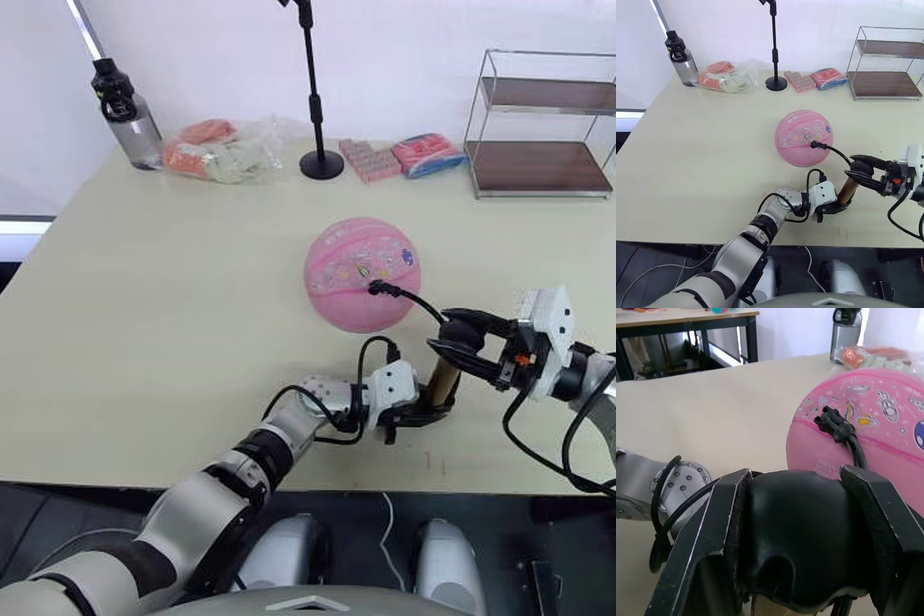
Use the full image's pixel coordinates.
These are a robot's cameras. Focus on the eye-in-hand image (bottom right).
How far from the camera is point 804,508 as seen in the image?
71 millimetres

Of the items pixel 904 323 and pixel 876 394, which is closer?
pixel 876 394

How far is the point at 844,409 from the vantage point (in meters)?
0.224

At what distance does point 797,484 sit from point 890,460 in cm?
15.4

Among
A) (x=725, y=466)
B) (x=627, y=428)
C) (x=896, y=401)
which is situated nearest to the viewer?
(x=896, y=401)

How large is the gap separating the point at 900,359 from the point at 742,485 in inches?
28.68

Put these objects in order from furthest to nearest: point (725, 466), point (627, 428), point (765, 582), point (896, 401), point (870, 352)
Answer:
point (870, 352) > point (627, 428) > point (725, 466) > point (896, 401) > point (765, 582)

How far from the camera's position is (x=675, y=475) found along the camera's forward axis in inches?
9.61

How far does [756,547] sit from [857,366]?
27.97 inches

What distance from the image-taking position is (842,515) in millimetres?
72

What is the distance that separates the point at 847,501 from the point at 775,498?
0.023 metres

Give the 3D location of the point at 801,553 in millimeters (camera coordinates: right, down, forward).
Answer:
(8, 23, 63)

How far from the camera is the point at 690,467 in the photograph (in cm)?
25.4

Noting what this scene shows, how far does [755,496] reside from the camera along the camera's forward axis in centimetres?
7.7

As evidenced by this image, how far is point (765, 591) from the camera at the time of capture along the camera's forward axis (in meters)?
0.063

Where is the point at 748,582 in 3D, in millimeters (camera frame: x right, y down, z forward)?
(-6, 31, 64)

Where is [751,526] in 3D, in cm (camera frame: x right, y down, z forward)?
(-0.5, 1.8, 7.1)

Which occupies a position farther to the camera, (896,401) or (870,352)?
(870,352)

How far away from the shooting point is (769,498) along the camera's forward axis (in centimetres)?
7.4

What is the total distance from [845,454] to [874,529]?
144 millimetres

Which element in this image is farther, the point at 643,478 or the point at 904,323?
the point at 904,323

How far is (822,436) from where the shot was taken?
0.737 ft
